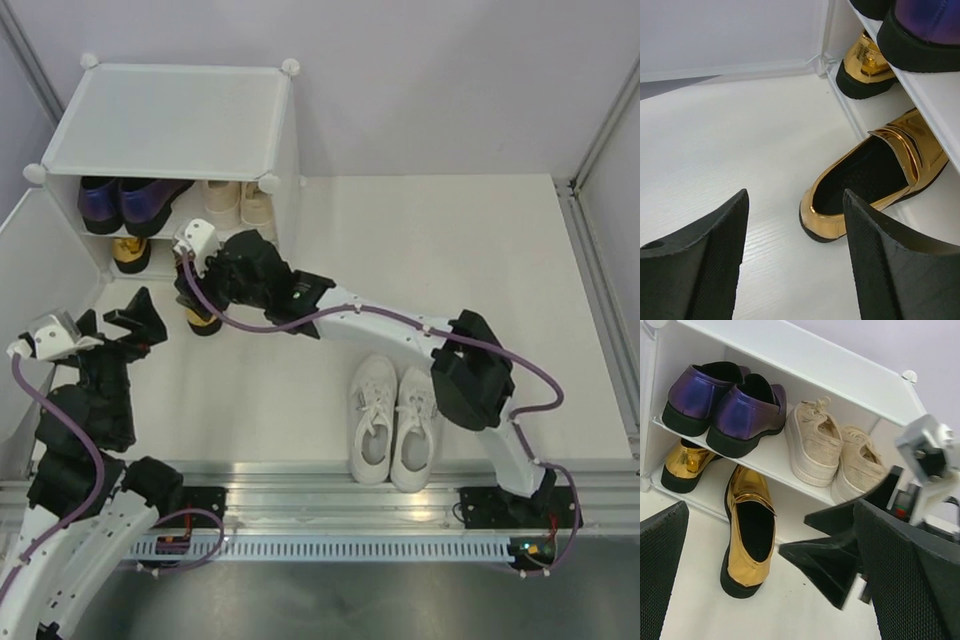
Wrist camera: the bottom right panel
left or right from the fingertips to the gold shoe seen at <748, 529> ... left
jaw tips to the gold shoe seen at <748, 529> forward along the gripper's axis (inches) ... 5.1
